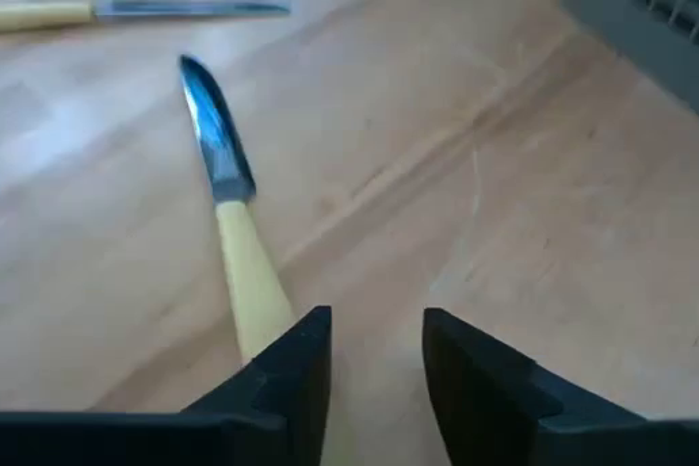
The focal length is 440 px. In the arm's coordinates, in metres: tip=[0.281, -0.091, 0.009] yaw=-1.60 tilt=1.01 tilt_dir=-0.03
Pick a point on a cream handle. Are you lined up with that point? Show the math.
Cream handle: pixel (251, 277)
Spot straight below the gripper: (360, 354)
Offset right in the image ≈ -0.033 m
Offset up in the image ≈ 0.024 m
Image right, in the arm's axes = (cos(yaw), sin(yaw)) = (cos(-1.60), sin(-1.60)) = (-0.029, -1.000)
Image up, in the arm's axes = (-sin(yaw), cos(yaw)) = (1.000, -0.029)
Move = offset right × image right + offset up × image up = -0.033 × (-0.029, -1.000) + 0.024 × (1.000, -0.029) = (0.025, 0.032) m
New position = tip + move = (0.281, -0.091) + (0.025, 0.032) = (0.306, -0.059) m
Length of the move = √(0.025² + 0.032²) = 0.041 m
Lined up (within 0.02 m)? 0.041 ≥ 0.02, so no
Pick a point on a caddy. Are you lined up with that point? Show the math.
Caddy: pixel (687, 34)
Spot straight below the gripper: (360, 354)
Offset right in the image ≈ 0.136 m
Offset up in the image ≈ 0.124 m
Image right, in the arm's axes = (cos(yaw), sin(yaw)) = (cos(-1.60), sin(-1.60)) = (-0.029, -1.000)
Image up, in the arm's axes = (-sin(yaw), cos(yaw)) = (1.000, -0.029)
Move = offset right × image right + offset up × image up = 0.136 × (-0.029, -1.000) + 0.124 × (1.000, -0.029) = (0.120, -0.140) m
New position = tip + move = (0.281, -0.091) + (0.120, -0.140) = (0.401, -0.231) m
Length of the move = √(0.120² + (-0.140)²) = 0.184 m
Lined up (within 0.02 m)? 0.184 ≥ 0.02, so no
